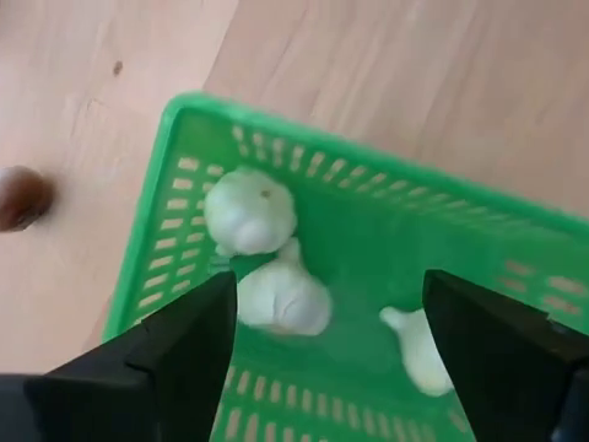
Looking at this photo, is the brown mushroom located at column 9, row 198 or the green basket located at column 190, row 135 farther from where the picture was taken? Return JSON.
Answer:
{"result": "brown mushroom"}
